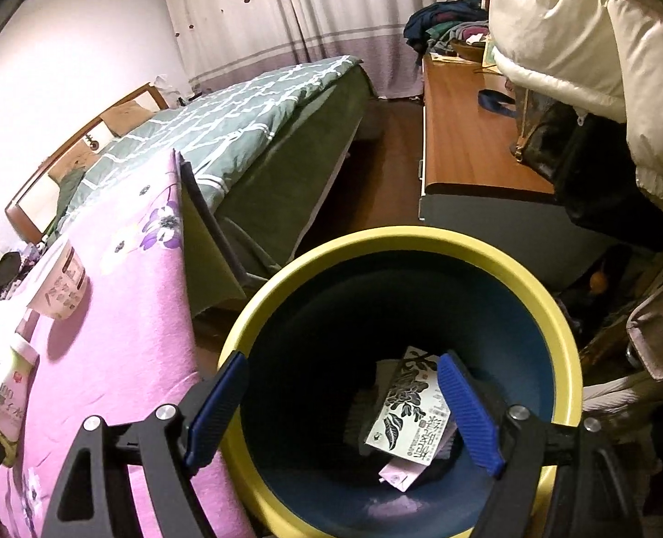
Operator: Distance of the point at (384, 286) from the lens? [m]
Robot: About 0.243 m.
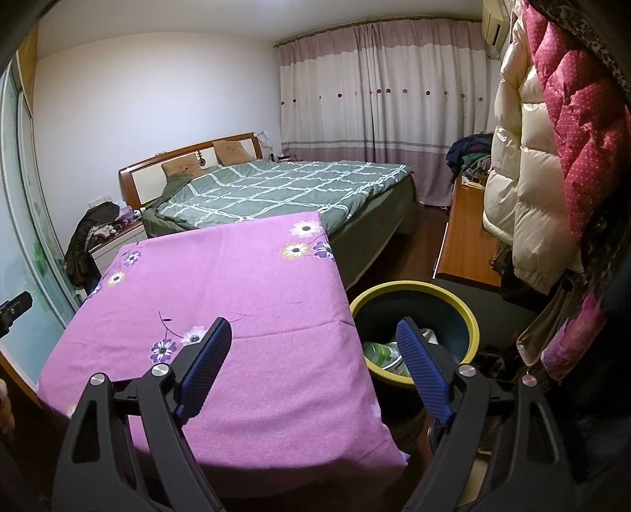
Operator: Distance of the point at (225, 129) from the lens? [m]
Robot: About 2.686 m.
